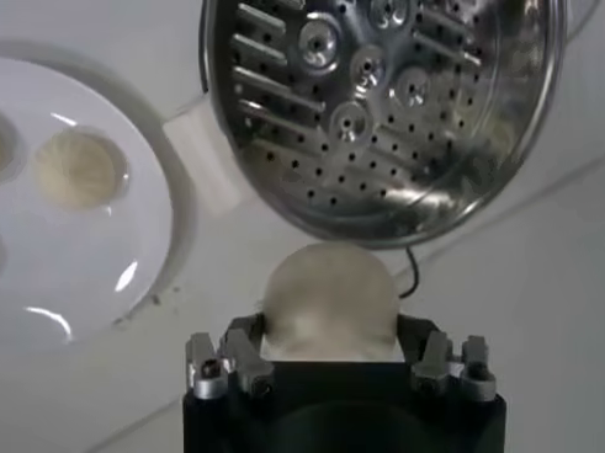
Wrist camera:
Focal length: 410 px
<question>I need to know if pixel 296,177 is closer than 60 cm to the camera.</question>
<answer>Yes.</answer>
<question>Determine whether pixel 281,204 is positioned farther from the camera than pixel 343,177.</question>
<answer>No.</answer>
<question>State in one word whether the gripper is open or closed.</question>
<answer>Open</answer>
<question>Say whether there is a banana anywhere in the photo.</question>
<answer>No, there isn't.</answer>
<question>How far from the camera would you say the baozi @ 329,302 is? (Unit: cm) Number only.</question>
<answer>22.6</answer>
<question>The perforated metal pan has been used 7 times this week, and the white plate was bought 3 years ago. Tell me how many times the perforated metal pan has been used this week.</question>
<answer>It has been used 7 times this week.</answer>
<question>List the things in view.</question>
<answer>White plate, pale round buns, perforated metal steamer, black gripper, white tabletop</answer>
